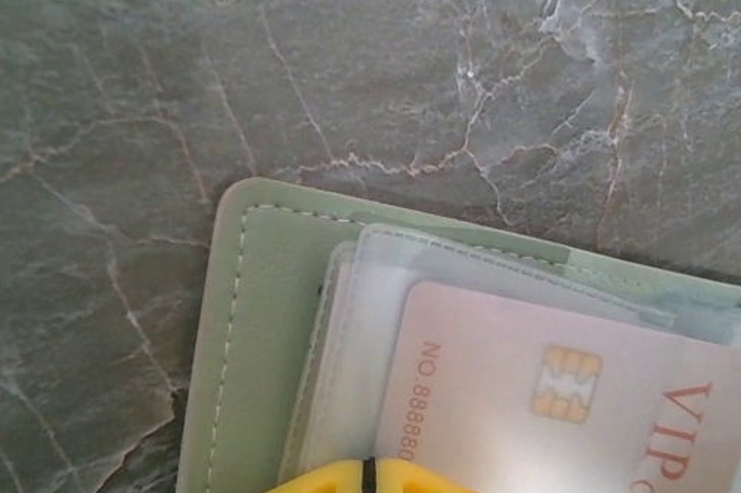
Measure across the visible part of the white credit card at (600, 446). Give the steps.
Physical size: about 5.7 cm
Edges: (385, 397), (732, 477)
Size in the image = sqrt((732 - 385)^2 + (477 - 397)^2) = 356 px
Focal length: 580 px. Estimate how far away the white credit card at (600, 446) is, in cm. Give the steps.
Distance from the camera = focal length * physical size / size in the image = 580 * 5.7 / 356 = 9.3 cm
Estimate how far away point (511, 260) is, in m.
0.095
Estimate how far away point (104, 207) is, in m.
0.072
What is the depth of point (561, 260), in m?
0.104
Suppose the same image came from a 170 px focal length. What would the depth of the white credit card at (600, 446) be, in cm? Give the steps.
Distance from the camera = focal length * physical size / size in the image = 170 * 5.7 / 356 = 2.7 cm
